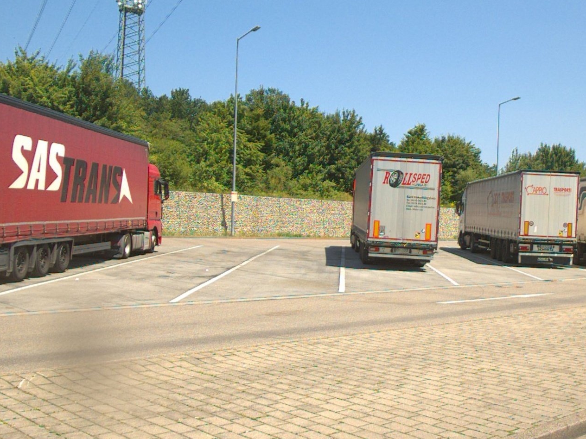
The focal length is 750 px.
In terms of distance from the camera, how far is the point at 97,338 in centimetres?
1025

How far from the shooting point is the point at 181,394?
20.5 feet

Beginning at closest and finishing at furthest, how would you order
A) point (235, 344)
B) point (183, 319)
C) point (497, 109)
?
point (235, 344), point (183, 319), point (497, 109)

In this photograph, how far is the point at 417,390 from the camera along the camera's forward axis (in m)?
6.68

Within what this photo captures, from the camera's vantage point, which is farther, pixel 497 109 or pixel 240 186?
pixel 497 109

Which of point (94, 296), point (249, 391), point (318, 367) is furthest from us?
point (94, 296)

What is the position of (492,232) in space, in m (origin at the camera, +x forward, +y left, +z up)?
(37.07, -10.04, -0.64)

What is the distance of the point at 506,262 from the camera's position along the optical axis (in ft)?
109

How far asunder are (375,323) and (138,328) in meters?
3.65

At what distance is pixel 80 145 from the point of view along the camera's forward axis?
847 inches

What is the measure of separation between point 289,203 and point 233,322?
40643 millimetres

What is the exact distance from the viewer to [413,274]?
24.7 m

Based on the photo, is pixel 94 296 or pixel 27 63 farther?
pixel 27 63

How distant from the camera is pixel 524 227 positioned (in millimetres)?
31432

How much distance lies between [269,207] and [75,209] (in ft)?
100

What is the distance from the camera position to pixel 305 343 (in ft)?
29.1

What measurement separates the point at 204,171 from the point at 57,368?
44.1 meters

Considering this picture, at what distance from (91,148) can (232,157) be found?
30575mm

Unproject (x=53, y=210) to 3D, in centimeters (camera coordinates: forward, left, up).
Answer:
(1975, 609, 20)

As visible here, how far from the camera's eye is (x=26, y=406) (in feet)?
19.3

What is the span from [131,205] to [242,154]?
27.3m

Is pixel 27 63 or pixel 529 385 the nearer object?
pixel 529 385

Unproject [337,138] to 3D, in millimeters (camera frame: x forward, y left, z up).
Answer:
(60314, -3582, 6217)
